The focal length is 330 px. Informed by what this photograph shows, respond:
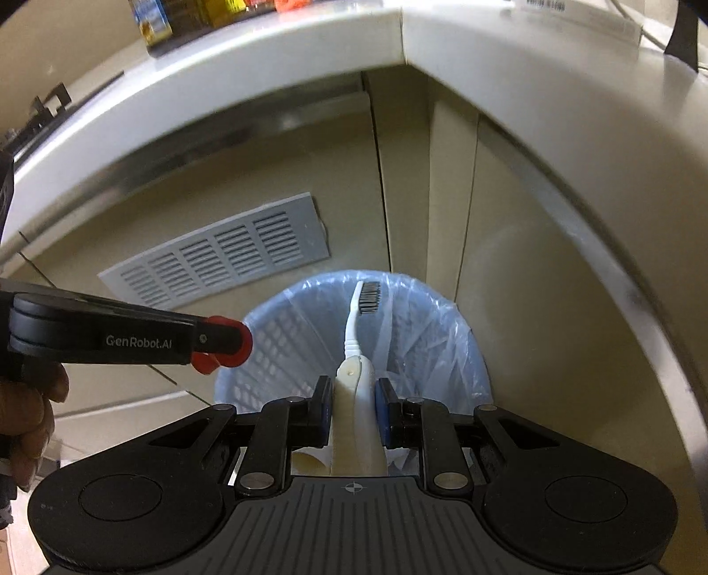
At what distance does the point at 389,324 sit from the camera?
0.353 meters

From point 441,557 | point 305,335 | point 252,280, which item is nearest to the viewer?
point 441,557

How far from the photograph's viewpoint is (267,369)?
34.4cm

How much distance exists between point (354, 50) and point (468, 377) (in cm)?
25.4

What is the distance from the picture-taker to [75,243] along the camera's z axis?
22.4 centimetres

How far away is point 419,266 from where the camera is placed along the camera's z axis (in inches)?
14.48

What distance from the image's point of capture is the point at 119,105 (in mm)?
137

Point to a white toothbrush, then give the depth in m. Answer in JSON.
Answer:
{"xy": [354, 380], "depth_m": 0.131}

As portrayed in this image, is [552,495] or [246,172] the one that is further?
[246,172]

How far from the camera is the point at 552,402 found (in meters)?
0.161

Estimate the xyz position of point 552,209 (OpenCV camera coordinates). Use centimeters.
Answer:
(8.9, -4.3, 12.1)

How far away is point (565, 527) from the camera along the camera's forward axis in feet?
0.125

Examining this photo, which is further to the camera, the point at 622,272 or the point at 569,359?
the point at 569,359

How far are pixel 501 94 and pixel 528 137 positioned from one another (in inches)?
0.80

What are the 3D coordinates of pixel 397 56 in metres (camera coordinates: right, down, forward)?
(0.030, -0.153, 0.159)

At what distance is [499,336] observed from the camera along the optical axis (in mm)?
222

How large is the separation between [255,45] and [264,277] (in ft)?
0.731

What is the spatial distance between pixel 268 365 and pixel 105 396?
366mm
